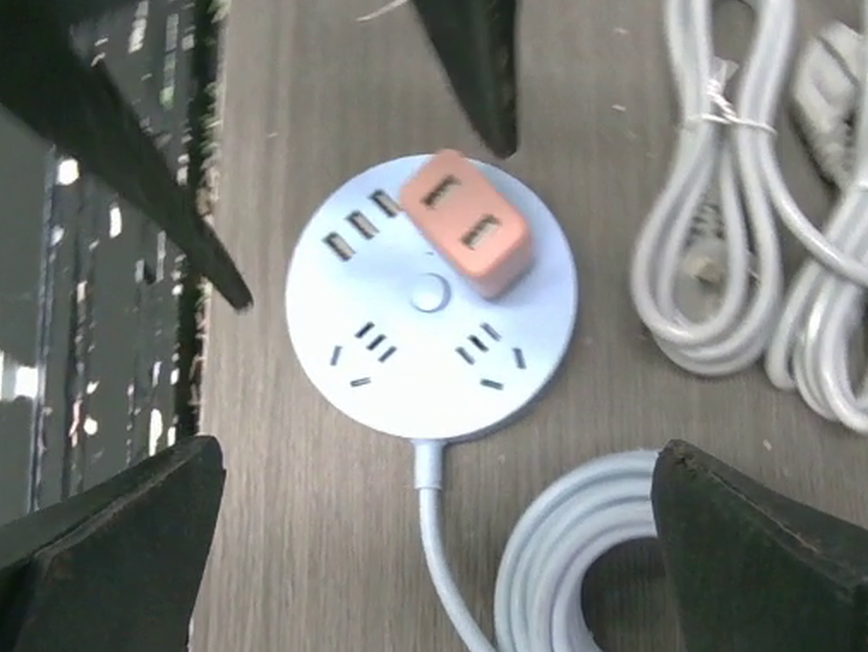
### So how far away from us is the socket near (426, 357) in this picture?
0.270 metres

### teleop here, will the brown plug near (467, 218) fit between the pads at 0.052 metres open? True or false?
True

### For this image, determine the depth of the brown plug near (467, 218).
0.230 metres

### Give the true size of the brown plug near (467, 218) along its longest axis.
0.049 metres

